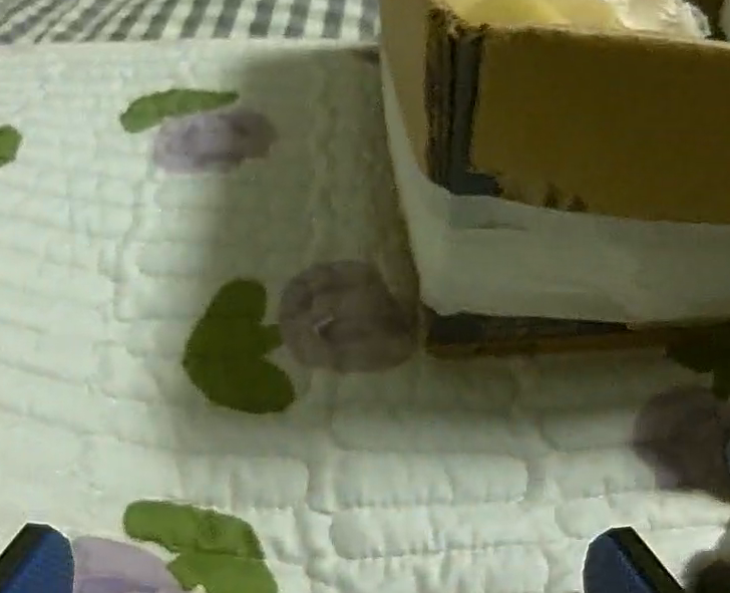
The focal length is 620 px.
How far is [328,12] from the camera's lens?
0.310 metres

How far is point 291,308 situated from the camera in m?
0.191

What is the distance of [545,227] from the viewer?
13.3 cm

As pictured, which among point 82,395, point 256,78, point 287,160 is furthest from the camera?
point 256,78

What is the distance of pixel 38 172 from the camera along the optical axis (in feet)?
0.671

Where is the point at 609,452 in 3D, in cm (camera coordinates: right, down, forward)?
(7.3, 4.5, 17.0)

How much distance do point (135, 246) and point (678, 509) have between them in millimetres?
190

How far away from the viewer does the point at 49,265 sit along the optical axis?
0.597 ft

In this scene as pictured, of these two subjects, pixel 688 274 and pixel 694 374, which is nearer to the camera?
pixel 688 274

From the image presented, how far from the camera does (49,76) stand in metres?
0.250

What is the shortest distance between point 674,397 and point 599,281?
6.3cm

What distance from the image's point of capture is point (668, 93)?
0.104 m

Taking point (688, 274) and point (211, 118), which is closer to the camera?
point (688, 274)

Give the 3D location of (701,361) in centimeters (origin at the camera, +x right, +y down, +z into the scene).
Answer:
(11.4, 1.9, 18.7)

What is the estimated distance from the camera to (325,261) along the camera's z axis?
0.665ft

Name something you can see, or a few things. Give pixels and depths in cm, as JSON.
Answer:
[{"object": "cardboard box", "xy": [714, 133], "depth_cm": 11.0}]

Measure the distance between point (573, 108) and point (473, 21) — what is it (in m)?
0.025

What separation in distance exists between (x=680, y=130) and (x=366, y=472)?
0.379ft
